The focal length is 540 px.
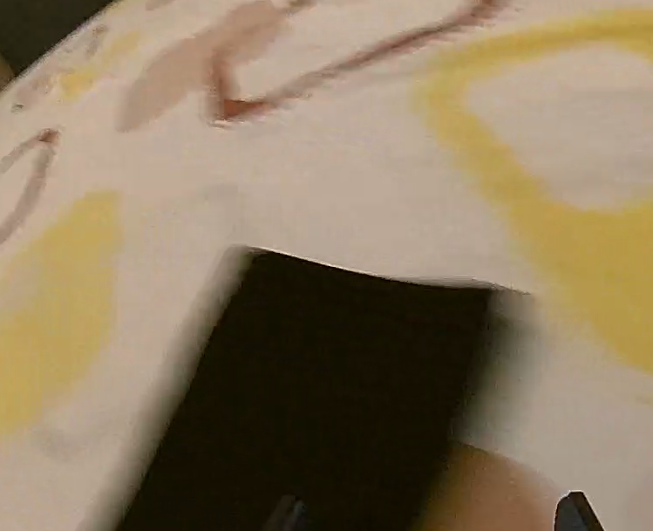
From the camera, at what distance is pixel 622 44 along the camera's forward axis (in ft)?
0.846

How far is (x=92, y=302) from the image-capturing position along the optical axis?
12.40 inches

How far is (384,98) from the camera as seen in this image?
0.305m

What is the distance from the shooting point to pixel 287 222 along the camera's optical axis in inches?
10.58

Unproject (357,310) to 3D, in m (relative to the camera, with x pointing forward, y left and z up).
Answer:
(0.213, -0.012, -0.018)

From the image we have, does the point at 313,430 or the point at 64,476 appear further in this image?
the point at 64,476

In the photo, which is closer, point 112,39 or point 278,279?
point 278,279

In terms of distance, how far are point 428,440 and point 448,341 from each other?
0.125ft

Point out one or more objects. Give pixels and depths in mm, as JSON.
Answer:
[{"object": "sheet", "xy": [652, 154], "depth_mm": 199}, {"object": "pant leg", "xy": [338, 374], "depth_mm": 198}]

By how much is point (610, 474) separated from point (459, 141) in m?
0.173

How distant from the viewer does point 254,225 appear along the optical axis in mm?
280

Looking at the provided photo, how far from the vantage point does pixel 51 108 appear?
2.454ft

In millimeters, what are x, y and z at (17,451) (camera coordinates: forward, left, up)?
(271, 193, -98)

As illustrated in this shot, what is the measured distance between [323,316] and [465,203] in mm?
77

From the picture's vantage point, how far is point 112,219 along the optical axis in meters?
0.370

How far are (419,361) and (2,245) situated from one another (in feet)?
1.589

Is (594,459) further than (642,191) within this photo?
No

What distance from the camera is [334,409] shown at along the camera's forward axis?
190 millimetres
